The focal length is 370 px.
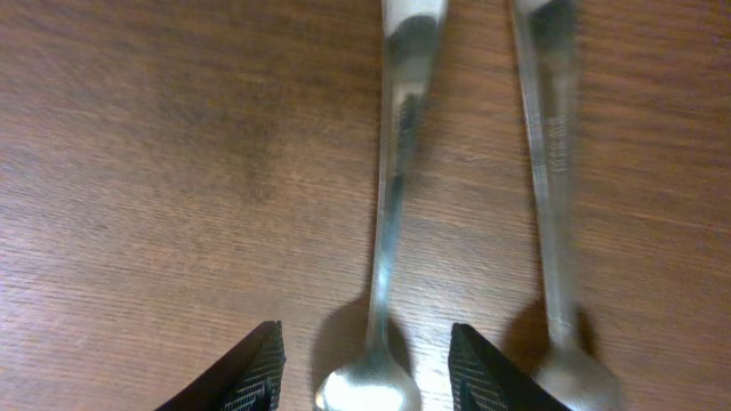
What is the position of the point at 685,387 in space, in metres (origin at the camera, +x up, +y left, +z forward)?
(-0.075, -0.132, 0.150)

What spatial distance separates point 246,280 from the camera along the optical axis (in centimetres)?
13.6

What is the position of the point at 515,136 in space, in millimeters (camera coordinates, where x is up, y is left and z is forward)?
(23, -51, 124)

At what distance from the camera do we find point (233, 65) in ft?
0.384

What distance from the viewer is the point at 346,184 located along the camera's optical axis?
0.418ft

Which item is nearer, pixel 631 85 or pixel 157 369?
pixel 631 85

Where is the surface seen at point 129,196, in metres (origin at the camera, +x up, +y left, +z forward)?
(0.002, 0.081, 0.128)

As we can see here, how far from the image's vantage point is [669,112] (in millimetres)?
122

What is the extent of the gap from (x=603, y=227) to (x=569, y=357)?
1.88 inches

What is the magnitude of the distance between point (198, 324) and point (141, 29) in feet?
0.341

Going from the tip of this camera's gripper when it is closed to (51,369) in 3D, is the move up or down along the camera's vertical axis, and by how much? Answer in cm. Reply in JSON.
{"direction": "down", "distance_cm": 3.0}

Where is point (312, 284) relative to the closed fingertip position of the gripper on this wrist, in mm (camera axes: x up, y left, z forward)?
(5, 18, 42)

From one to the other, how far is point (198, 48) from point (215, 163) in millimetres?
37

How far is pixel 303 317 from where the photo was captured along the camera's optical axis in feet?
0.460

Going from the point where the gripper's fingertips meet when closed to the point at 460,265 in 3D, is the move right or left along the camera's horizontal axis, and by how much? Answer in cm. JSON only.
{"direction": "right", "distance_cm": 3.6}

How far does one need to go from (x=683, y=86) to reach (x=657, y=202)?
3.9cm

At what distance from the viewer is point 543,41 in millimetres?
116

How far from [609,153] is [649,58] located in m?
0.031

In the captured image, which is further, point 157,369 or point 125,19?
point 157,369

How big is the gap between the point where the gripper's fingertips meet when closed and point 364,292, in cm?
4.3

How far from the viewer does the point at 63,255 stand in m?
0.133

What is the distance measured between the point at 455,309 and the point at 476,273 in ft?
0.055

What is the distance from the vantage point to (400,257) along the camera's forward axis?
13.5 cm

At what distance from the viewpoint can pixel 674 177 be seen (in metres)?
0.128
